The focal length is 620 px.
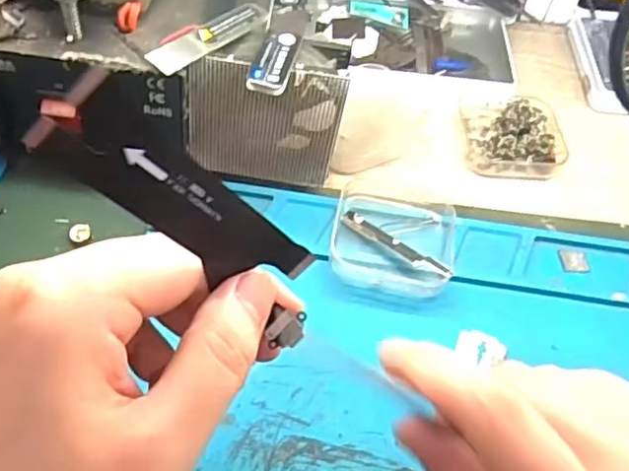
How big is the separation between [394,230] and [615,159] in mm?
173

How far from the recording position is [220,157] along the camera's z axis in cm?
34.2

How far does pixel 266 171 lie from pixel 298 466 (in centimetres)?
15.7

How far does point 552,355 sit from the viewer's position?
0.32 metres

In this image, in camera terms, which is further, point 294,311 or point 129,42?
point 129,42

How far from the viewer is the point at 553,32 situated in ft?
1.64

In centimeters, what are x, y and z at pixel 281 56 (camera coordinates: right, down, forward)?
(-1.6, -8.7, 29.4)

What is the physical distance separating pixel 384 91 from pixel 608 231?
0.15m

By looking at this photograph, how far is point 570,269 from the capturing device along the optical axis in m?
0.35

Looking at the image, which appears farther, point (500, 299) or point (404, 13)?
point (404, 13)

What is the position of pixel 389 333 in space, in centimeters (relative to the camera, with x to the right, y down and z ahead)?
(3.7, 4.9, 31.8)

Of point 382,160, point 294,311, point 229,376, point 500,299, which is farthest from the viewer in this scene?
point 382,160

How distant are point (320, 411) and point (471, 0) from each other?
1.108 ft

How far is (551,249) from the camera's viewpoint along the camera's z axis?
0.36m

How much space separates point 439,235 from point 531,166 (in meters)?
0.09

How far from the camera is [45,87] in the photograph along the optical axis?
0.30m

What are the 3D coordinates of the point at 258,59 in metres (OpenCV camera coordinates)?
(-0.027, -0.085, 0.290)

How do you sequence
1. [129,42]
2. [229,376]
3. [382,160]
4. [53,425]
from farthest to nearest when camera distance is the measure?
[382,160] → [129,42] → [229,376] → [53,425]

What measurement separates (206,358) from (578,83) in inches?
15.22

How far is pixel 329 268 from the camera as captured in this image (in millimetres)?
326

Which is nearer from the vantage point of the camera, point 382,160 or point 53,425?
point 53,425

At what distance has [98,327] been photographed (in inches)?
6.09

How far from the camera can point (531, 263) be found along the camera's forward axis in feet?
1.15
